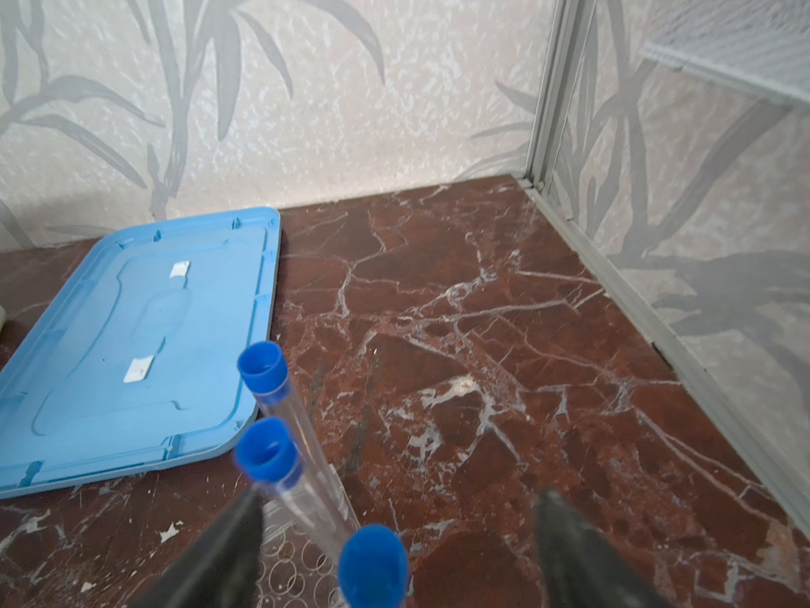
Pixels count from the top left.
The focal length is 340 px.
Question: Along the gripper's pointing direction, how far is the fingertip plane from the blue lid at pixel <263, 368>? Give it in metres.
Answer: approximately 0.040 metres

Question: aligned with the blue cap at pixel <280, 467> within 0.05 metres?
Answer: yep

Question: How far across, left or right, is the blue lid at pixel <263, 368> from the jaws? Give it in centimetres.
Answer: left: 4.6 centimetres

